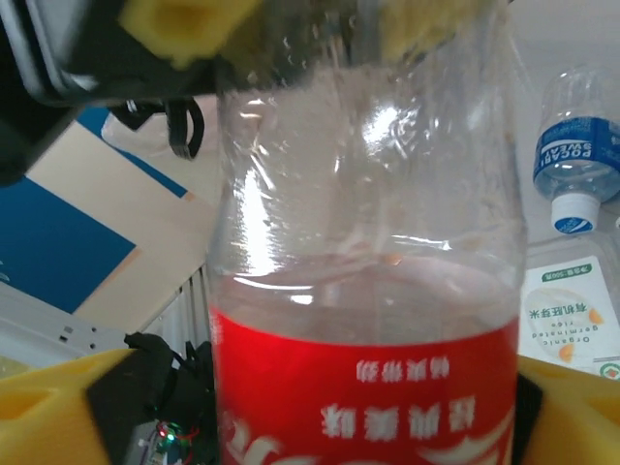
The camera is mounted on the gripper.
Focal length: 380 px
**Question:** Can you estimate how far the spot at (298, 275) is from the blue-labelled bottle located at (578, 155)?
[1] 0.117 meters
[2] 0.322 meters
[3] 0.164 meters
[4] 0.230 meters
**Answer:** 2

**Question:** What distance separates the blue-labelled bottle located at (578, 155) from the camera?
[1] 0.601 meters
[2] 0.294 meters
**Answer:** 2

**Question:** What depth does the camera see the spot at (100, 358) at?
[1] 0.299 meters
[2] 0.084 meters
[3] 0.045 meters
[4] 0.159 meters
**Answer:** 2

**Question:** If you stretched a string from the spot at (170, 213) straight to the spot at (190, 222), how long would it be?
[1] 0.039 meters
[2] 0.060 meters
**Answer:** 1

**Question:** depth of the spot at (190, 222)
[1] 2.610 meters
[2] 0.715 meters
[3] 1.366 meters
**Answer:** 2

